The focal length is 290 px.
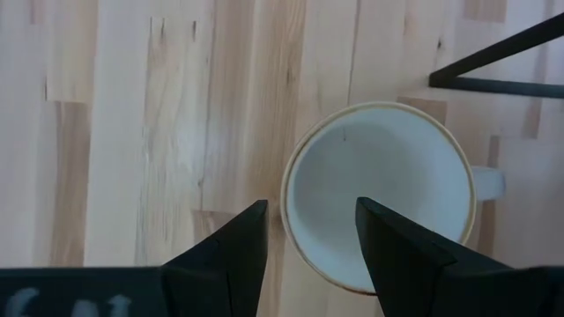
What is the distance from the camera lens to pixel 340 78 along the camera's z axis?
25.0cm

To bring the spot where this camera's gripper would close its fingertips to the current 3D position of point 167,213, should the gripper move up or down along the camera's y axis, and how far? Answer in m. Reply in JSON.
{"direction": "down", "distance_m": 0.027}

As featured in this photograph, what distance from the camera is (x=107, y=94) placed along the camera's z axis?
24.4 cm

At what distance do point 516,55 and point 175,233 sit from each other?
34.3 centimetres

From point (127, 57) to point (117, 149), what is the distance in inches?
3.12

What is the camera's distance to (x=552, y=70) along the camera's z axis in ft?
0.83

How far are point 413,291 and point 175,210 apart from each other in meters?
0.22

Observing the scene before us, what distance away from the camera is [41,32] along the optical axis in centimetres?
23.9

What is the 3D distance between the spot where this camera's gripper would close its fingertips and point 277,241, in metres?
0.16

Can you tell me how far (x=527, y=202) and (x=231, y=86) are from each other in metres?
0.29

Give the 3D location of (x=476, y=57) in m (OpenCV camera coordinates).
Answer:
(0.128, -0.069, 0.189)

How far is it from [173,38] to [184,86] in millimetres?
42

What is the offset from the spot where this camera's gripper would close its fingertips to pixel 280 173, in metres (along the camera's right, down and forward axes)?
(-0.014, -0.009, 0.143)

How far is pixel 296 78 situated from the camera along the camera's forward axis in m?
0.25

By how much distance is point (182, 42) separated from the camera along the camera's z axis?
244 mm

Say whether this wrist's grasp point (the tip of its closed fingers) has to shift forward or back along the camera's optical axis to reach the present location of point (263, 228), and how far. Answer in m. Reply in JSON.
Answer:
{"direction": "back", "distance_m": 0.022}

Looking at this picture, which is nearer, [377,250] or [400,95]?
[377,250]

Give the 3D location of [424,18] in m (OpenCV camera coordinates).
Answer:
(0.123, -0.126, 0.249)

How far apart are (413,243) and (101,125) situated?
264 mm

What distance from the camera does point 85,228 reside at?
0.25 m

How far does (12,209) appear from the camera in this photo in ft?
0.81

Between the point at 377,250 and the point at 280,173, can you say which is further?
the point at 280,173

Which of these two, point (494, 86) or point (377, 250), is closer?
point (377, 250)

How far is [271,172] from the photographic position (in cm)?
25.2

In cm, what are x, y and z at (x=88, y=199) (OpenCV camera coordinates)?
(-17.2, 3.3, 24.8)
